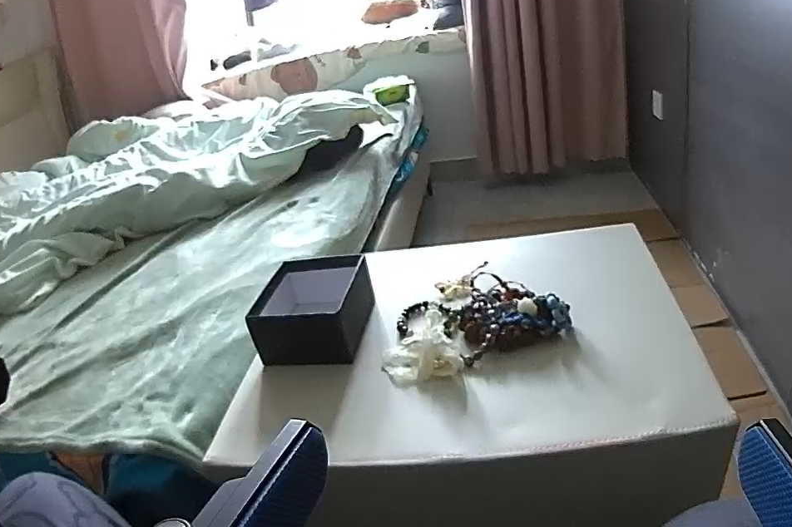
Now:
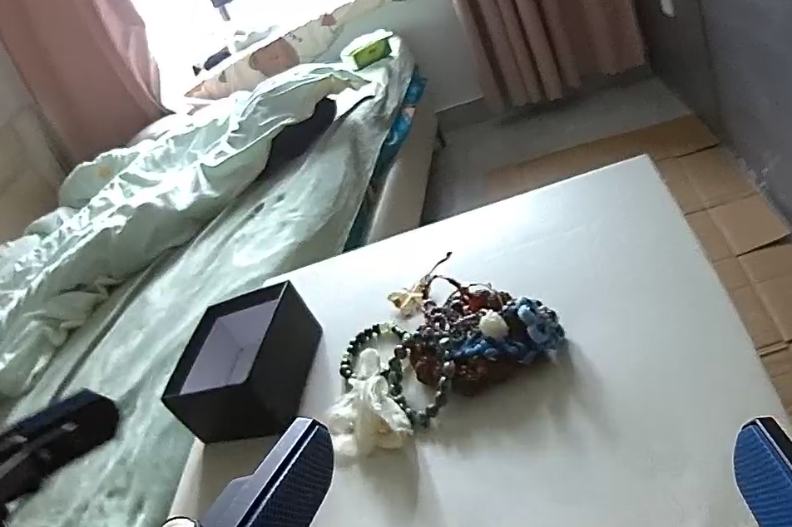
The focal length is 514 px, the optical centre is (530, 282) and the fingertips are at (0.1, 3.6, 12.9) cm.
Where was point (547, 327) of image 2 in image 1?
[564, 313]
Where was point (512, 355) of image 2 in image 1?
[539, 326]
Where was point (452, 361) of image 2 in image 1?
[497, 324]
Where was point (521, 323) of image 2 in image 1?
[547, 307]
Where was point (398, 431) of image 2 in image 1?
[454, 363]
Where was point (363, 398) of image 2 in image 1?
[425, 341]
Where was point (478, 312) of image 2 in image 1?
[513, 299]
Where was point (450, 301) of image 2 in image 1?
[491, 291]
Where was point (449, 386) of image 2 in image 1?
[492, 340]
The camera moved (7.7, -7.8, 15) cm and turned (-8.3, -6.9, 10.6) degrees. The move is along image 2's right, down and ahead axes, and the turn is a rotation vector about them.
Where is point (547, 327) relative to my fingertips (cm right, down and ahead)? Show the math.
In image 1: (564, 313)
Lens distortion: small
With the camera's turn undone = (564, 313) rotated by (8.3, 6.9, -10.6) degrees = (625, 226)
Parallax in y = 226 - 327 = -101 px
Pixels from centre = 226 - 282 = -56 px
Depth = (focal length * move down - pixels from centre * move ahead) / parallax = (514 * (-7.8) - (-56) * 15) / (-101) = (-4009.2 - (-840)) / (-101) = -3169.2 / (-101) = 31.4 cm
Right of the camera = (x - centre x) * depth / focal length = (547 - 530) * 31.4 / 514 = 1.0 cm
Down from the camera = (y - centre y) * depth / focal length = (327 - 282) * 31.4 / 514 = 2.7 cm
Offset = (right, down, depth) - fingertips = (1.0, 2.7, 31.4) - (0.1, 3.6, 12.9) = (0.9, -0.9, 18.5) cm
Between the fingers? no
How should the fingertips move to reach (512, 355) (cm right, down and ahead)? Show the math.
In image 1: (539, 326)
Lens distortion: small
With the camera's turn undone = (539, 326) rotated by (8.3, 6.9, -10.6) degrees = (602, 244)
Parallax in y = 244 - 355 = -111 px
Pixels from centre = 244 - 282 = -38 px
Depth = (focal length * move down - pixels from centre * move ahead) / parallax = (514 * (-7.8) - (-38) * 15) / (-111) = (-4009.2 - (-570)) / (-111) = -3439.2 / (-111) = 31.0 cm
Right of the camera = (x - centre x) * depth / focal length = (512 - 530) * 31.0 / 514 = -1.1 cm
Down from the camera = (y - centre y) * depth / focal length = (355 - 282) * 31.0 / 514 = 4.4 cm
Offset = (right, down, depth) - fingertips = (-1.1, 4.4, 31.0) - (0.1, 3.6, 12.9) = (-1.2, 0.8, 18.1) cm
Between the fingers? no
